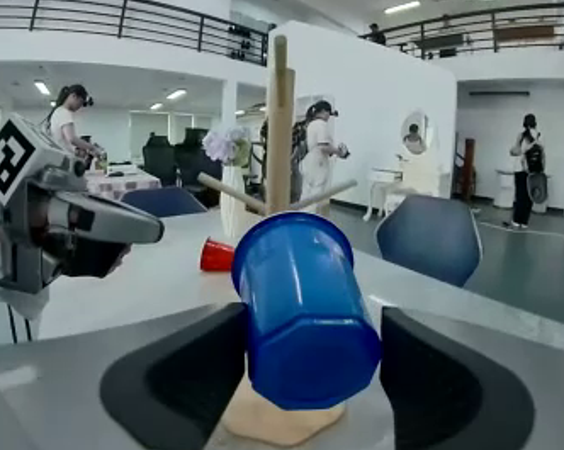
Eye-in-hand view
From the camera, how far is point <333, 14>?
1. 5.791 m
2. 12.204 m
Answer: 1
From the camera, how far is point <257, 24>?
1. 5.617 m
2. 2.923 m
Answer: 1
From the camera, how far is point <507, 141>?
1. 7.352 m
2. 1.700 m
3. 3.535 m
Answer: 3
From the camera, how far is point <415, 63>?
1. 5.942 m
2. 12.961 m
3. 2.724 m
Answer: 3
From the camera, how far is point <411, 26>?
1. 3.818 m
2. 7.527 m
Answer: 1
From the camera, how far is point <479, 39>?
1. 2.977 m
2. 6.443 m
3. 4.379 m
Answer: 1
